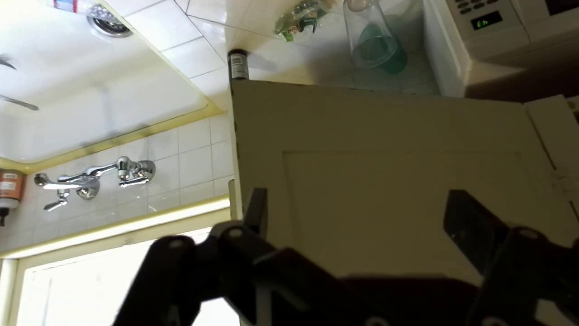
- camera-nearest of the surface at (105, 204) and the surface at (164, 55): The surface at (164, 55)
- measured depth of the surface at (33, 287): 110.0 cm
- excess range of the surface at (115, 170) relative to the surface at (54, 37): 19.7 cm
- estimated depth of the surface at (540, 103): 44.1 cm
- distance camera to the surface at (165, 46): 70.2 cm
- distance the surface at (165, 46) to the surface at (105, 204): 56.0 cm
